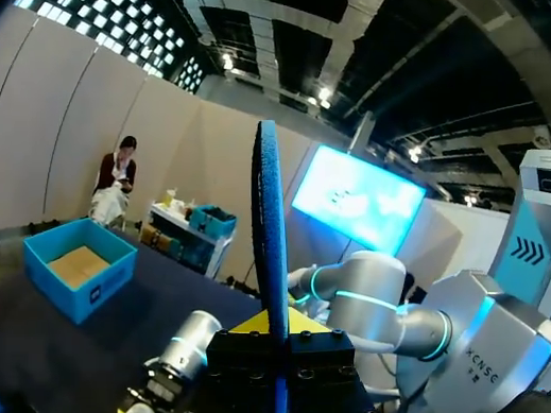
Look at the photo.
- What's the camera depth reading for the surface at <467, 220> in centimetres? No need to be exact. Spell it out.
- Two hundred eighteen centimetres.
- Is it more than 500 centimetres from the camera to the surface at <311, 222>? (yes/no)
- No.
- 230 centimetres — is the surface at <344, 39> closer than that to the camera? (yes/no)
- No.
